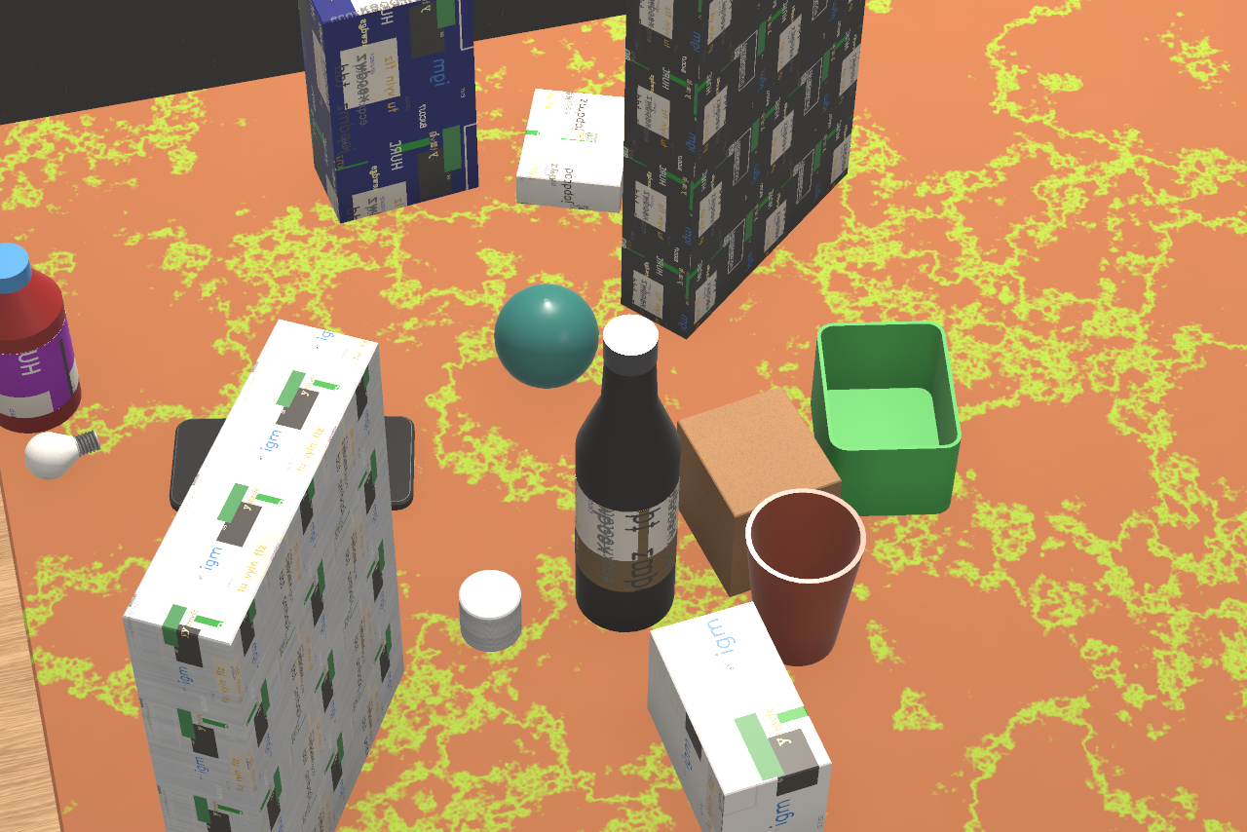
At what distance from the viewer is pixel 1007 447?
1.772 meters

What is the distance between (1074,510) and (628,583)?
297 millimetres

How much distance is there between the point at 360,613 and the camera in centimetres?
152.6

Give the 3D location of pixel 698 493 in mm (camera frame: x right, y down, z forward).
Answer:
(45, 47, 1686)

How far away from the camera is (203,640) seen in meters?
1.313

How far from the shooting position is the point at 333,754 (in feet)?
5.050

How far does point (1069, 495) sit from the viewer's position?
174.7cm

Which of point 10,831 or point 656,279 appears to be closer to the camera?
point 656,279

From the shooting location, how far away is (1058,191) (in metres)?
1.921

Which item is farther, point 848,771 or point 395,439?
point 395,439

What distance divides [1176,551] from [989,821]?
0.235m

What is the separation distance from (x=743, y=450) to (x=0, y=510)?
3.972ft

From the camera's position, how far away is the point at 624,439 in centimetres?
155.4

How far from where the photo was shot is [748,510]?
163.5 cm

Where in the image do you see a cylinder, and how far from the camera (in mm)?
[490,610], 1642 mm

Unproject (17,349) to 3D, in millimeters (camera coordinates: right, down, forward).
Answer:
(-369, -41, 1709)

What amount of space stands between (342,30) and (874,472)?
1.425 ft

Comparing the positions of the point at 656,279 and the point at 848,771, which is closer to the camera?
the point at 848,771

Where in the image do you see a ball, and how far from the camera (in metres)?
(547,336), 1.750 metres
